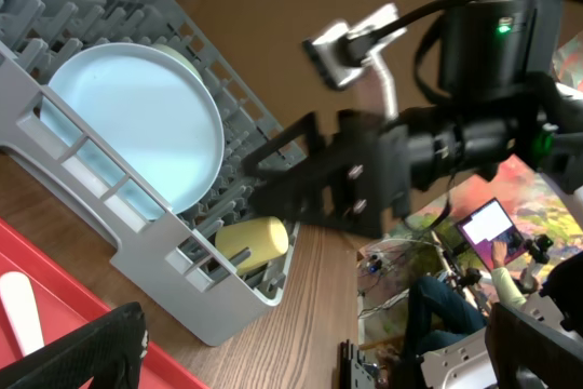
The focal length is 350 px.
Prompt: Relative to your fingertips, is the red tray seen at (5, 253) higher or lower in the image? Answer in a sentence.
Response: The red tray seen at (5, 253) is higher in the image.

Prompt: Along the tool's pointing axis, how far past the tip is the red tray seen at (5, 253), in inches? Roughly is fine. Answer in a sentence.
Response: Counting only the direction the gripper points, the red tray seen at (5, 253) is ahead of the jaw tips by 7 in.

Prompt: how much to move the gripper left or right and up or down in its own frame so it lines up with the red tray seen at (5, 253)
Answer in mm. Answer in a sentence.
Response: The alignment correction needed for the red tray seen at (5, 253) in the gripper's frame is 270 mm to the left and 105 mm down.

